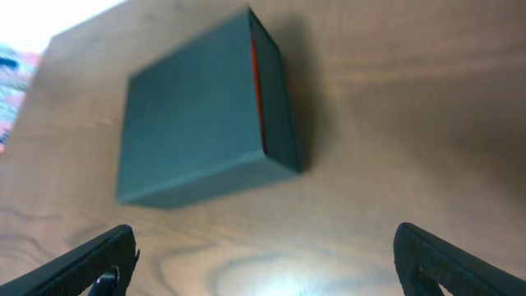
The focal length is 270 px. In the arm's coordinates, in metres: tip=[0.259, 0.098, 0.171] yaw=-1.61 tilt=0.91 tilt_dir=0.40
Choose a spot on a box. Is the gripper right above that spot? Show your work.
Box: pixel (209, 141)
Going straight down, the gripper lands at: (357, 247)
Gap right in the image ≈ -0.107 m
Gap up in the image ≈ 0.093 m
Image right, in the arm's axes = (cos(yaw), sin(yaw)) = (cos(-1.61), sin(-1.61)) = (-0.039, -0.999)
Image up, in the arm's axes = (-sin(yaw), cos(yaw)) = (0.999, -0.039)
Move = gap right × image right + gap up × image up = -0.107 × (-0.039, -0.999) + 0.093 × (0.999, -0.039) = (0.097, 0.103) m
Goal = tip + move = (0.259, 0.098) + (0.097, 0.103) = (0.356, 0.201) m
Distance to move = √(0.097² + 0.103²) = 0.141 m
Lined up (within 0.02 m)? 0.141 ≥ 0.02, so no
